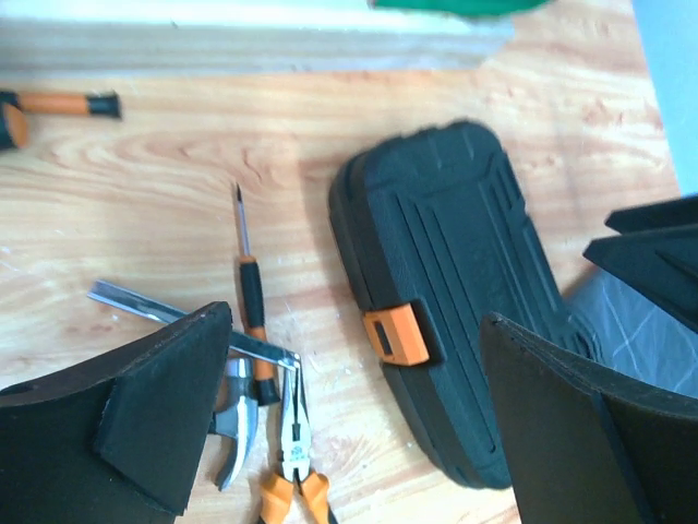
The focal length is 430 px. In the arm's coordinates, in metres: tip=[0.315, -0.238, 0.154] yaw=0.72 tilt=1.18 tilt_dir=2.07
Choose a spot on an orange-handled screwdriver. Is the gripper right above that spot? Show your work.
Orange-handled screwdriver: pixel (251, 281)
Where the gripper would land: (258, 340)
Gap right in the picture ≈ -0.007 m
Gap up in the picture ≈ 0.036 m
Picture right, in the arm's axes = (cos(yaw), sin(yaw)) = (cos(0.72), sin(0.72)) = (0.752, 0.659)
Picture up, in the arm's axes = (-sin(yaw), cos(yaw)) = (-0.659, 0.752)
Move = gap right × picture right + gap up × picture up = -0.007 × (0.752, 0.659) + 0.036 × (-0.659, 0.752) = (-0.029, 0.022) m
Goal = tip + move = (0.315, -0.238) + (-0.029, 0.022) = (0.286, -0.216) m
Distance to move = √((-0.029)² + 0.022²) = 0.036 m
Lined up (within 0.02 m)? 0.036 ≥ 0.02, so no
